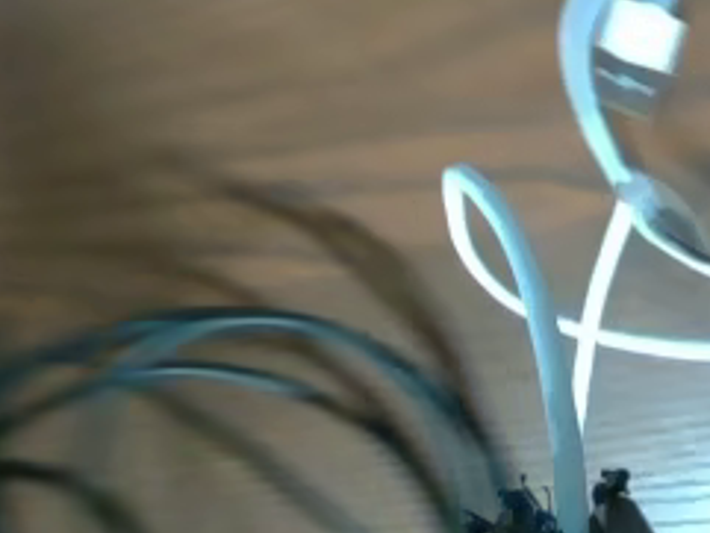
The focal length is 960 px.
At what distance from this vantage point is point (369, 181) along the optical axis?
0.275m

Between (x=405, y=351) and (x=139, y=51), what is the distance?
0.423 feet

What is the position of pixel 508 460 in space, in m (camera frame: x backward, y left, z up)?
(-0.261, -0.043, -0.053)

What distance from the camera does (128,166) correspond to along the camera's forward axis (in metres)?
0.324

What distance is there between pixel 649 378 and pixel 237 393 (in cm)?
13.4

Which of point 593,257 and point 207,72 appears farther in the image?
point 207,72

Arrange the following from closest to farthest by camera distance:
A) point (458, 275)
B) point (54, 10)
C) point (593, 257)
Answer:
1. point (593, 257)
2. point (458, 275)
3. point (54, 10)

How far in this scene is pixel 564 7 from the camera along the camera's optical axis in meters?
0.236

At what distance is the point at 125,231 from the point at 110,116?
3.7cm

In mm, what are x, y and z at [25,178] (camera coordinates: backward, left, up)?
(-351, 109, 31)

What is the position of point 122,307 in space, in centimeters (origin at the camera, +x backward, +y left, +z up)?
(-33.4, 7.3, -1.3)

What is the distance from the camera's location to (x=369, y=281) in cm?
27.9

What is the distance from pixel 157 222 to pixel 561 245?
13.7cm

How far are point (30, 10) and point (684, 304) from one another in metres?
0.237

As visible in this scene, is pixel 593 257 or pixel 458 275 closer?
pixel 593 257

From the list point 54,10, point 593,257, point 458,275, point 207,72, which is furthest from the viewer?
point 54,10

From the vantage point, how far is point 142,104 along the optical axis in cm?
31.8

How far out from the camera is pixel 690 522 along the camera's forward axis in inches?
9.20

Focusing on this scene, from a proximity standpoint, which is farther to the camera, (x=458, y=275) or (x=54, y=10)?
(x=54, y=10)

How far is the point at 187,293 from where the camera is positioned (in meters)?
0.317

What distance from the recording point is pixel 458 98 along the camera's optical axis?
0.839 feet

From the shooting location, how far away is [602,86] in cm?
23.3

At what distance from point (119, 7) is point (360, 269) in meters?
0.118
